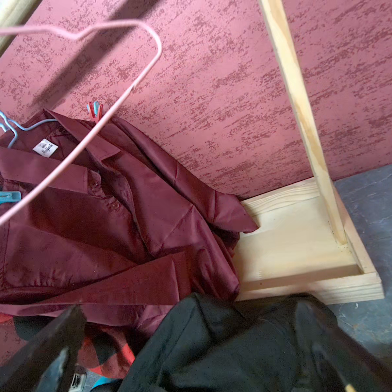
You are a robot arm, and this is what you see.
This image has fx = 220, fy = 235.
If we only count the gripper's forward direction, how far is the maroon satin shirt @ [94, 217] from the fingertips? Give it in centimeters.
26.0 cm

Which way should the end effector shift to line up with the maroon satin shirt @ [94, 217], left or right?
left

